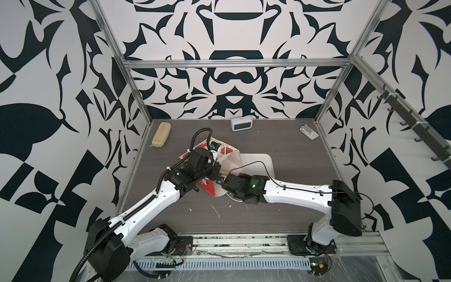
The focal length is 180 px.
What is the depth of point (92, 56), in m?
0.755
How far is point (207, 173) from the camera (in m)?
0.670
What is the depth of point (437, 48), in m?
0.570
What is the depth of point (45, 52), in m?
0.553
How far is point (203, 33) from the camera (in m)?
0.850
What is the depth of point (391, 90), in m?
0.713
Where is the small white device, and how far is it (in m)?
(306, 130), 1.162 m
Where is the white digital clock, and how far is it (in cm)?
(240, 123), 113.0 cm
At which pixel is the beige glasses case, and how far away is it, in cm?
(160, 136), 110.3 cm
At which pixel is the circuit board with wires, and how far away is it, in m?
(319, 265), 0.710 m
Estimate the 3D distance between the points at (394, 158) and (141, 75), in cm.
127.6
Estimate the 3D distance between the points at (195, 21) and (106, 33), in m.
0.414
